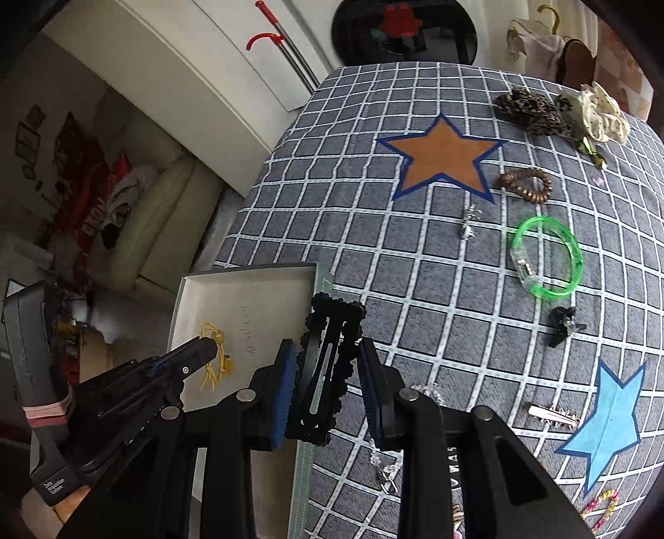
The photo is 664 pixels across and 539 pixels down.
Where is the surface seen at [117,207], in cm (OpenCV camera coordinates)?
(-83.1, -30.4, 73.8)

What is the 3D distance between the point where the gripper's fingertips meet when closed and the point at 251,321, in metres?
0.166

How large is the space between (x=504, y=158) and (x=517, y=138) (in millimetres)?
51

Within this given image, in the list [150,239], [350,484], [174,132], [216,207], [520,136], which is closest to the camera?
[350,484]

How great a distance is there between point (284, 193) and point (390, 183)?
0.145 m

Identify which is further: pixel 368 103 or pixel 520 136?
pixel 368 103

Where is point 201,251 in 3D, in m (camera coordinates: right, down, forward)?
(-0.660, -0.166, 1.245)

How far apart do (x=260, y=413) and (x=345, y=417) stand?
0.157 metres

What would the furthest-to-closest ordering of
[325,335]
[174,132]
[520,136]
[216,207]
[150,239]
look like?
1. [216,207]
2. [150,239]
3. [174,132]
4. [520,136]
5. [325,335]

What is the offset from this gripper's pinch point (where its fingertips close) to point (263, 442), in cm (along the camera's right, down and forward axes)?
(-1.9, 1.0, -6.6)

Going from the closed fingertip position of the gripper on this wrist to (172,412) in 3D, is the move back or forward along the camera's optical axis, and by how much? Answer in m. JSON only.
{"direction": "back", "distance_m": 0.066}

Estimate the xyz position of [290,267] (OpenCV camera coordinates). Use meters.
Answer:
(-0.033, -0.015, 0.241)

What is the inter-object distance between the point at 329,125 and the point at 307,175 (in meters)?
0.113

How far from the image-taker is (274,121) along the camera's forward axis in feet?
2.678

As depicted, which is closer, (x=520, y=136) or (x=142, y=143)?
(x=520, y=136)

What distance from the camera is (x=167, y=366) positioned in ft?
0.482

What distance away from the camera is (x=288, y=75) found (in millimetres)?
737

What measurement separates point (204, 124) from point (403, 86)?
2.116 ft

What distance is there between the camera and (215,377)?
27.2cm

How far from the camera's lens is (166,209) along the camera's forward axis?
84.5 cm

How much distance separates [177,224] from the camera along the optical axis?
0.938 metres

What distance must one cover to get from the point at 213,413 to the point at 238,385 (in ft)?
0.695

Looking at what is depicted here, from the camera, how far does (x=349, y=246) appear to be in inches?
10.09

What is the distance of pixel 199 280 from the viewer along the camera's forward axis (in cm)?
32.1

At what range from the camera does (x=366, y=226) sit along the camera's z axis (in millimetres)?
255

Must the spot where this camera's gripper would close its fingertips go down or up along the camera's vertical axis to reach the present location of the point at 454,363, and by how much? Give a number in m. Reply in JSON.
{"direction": "down", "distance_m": 0.028}

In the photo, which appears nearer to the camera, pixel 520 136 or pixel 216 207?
pixel 520 136
